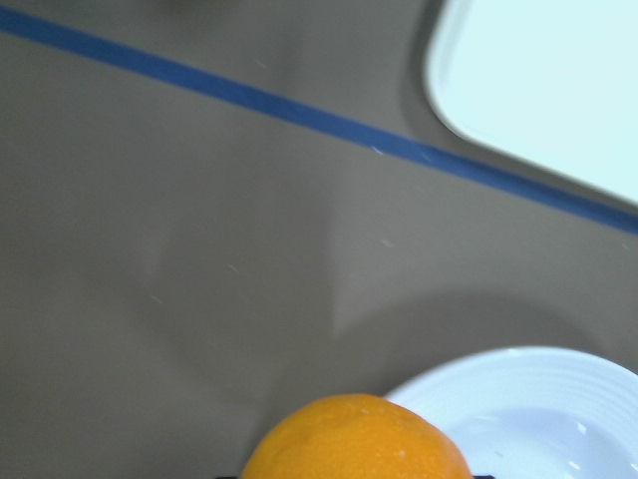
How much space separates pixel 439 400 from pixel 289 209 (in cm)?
10.7

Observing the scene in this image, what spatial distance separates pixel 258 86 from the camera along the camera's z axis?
211 mm

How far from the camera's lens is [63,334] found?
20.4 centimetres

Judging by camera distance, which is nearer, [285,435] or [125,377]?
[285,435]

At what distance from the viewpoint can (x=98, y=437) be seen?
0.209 meters

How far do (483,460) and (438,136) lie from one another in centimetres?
15.9

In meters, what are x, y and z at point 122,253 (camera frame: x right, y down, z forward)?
(-0.087, 0.006, 0.206)

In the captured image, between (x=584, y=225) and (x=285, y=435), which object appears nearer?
(x=285, y=435)

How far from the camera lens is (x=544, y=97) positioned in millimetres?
229

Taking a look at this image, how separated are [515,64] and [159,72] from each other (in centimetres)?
16.8

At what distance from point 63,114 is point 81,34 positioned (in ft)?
0.115

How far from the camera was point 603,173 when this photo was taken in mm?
235

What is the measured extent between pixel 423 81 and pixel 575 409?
16.9cm

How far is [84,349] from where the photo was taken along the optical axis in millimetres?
206

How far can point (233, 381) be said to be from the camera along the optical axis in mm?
216

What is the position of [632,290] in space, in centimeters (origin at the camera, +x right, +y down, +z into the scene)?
(16.9, 2.7, 24.8)

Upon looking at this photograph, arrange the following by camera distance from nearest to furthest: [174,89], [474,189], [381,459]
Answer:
[381,459], [174,89], [474,189]

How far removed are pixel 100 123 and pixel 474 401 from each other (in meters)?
0.204

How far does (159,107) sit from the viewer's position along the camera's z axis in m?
0.204

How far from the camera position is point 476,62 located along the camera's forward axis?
0.727ft

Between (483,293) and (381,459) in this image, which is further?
(483,293)

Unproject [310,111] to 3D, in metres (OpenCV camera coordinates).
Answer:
(-0.004, -0.060, 0.214)

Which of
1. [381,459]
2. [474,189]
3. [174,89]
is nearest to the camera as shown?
[381,459]
